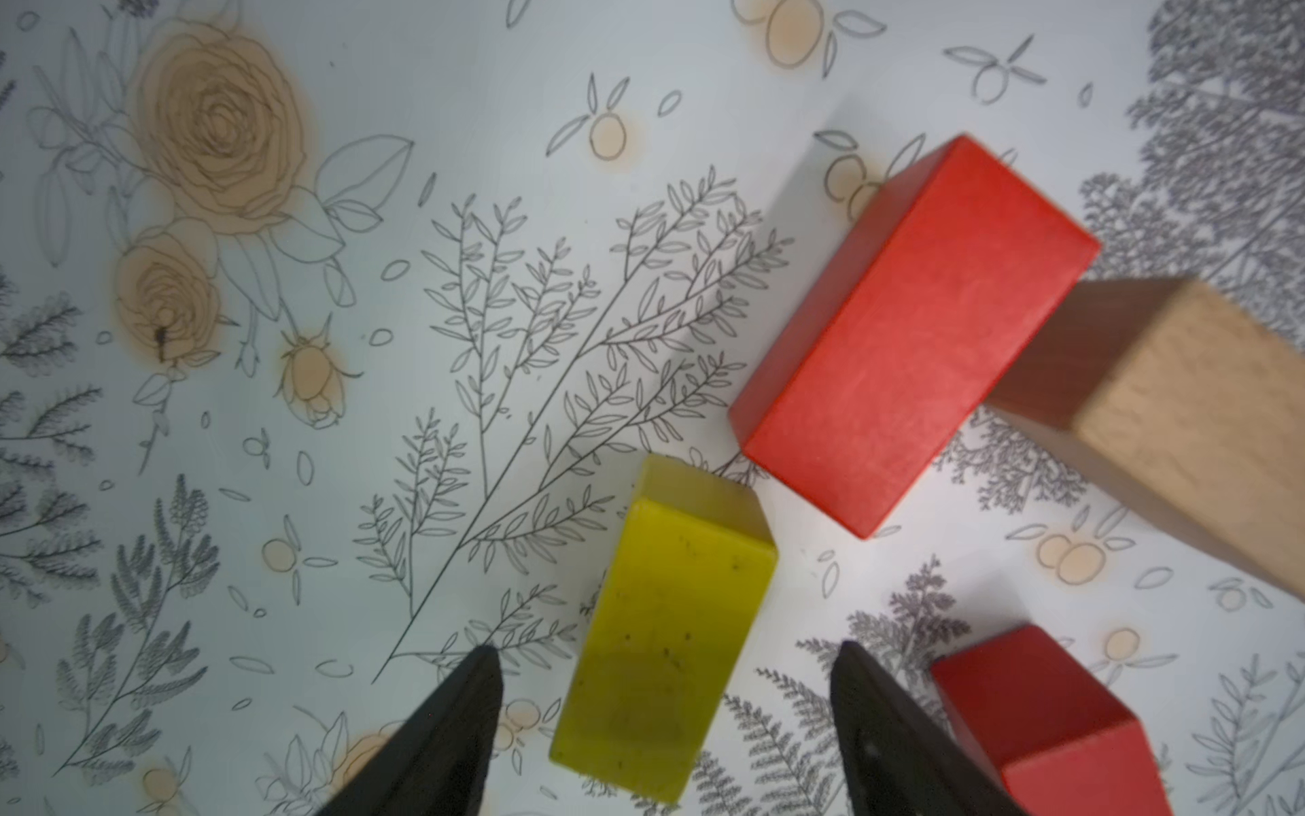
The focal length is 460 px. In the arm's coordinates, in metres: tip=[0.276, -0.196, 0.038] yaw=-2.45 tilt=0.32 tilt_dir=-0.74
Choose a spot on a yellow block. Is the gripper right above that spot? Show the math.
Yellow block: pixel (690, 570)
Where the gripper would land: (659, 664)
Offset right in the picture ≈ 0.006 m
Offset up in the picture ≈ 0.022 m
Picture right, in the arm's axes = (cos(yaw), sin(yaw)) = (cos(-2.45), sin(-2.45)) = (-0.770, -0.638)
Picture up, in the arm's axes = (-sin(yaw), cos(yaw)) = (0.638, -0.770)
Move = offset right · picture right + offset up · picture up = 0.006 · (-0.770, -0.638) + 0.022 · (0.638, -0.770) = (0.009, -0.021) m
New position = tip + move = (0.276, -0.196) + (0.009, -0.021) = (0.285, -0.217) m
Length of the move = √(0.009² + (-0.021)²) = 0.023 m
Lined up (within 0.02 m)? 0.023 ≥ 0.02, so no
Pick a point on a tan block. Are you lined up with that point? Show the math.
Tan block: pixel (1153, 386)
Where the gripper would land: (659, 664)
Offset right in the picture ≈ 0.082 m
Offset up in the picture ≈ 0.055 m
Picture right, in the arm's axes = (cos(yaw), sin(yaw)) = (cos(-2.45), sin(-2.45)) = (-0.770, -0.638)
Picture up, in the arm's axes = (-sin(yaw), cos(yaw)) = (0.638, -0.770)
Move = offset right · picture right + offset up · picture up = 0.082 · (-0.770, -0.638) + 0.055 · (0.638, -0.770) = (-0.028, -0.095) m
New position = tip + move = (0.276, -0.196) + (-0.028, -0.095) = (0.248, -0.291) m
Length of the move = √((-0.028)² + (-0.095)²) = 0.099 m
Lined up (within 0.02 m)? 0.099 ≥ 0.02, so no
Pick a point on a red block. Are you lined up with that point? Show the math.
Red block: pixel (958, 262)
Where the gripper would land: (659, 664)
Offset right in the picture ≈ 0.048 m
Offset up in the picture ≈ 0.074 m
Picture right, in the arm's axes = (cos(yaw), sin(yaw)) = (cos(-2.45), sin(-2.45)) = (-0.770, -0.638)
Picture up, in the arm's axes = (-sin(yaw), cos(yaw)) = (0.638, -0.770)
Move = offset right · picture right + offset up · picture up = 0.048 · (-0.770, -0.638) + 0.074 · (0.638, -0.770) = (0.010, -0.088) m
New position = tip + move = (0.276, -0.196) + (0.010, -0.088) = (0.286, -0.284) m
Length of the move = √(0.010² + (-0.088)²) = 0.089 m
Lined up (within 0.02 m)? 0.089 ≥ 0.02, so no
